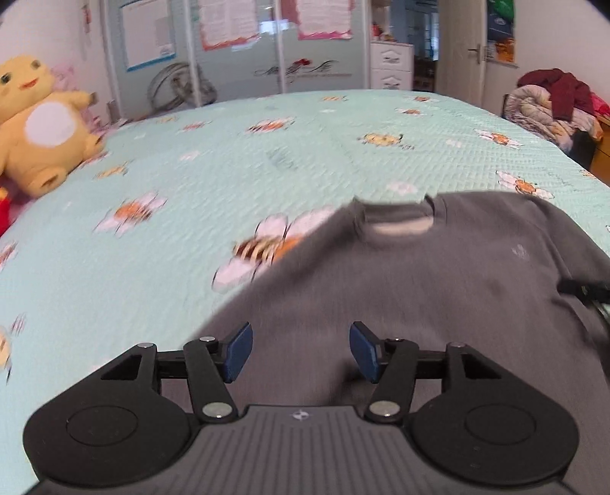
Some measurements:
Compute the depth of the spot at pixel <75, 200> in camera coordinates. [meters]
0.525 meters, roughly.
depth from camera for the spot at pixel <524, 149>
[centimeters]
It's 63.9 centimeters away.
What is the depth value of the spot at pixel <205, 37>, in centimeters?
The depth is 153.8 centimeters.
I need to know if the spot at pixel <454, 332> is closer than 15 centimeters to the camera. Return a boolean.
False
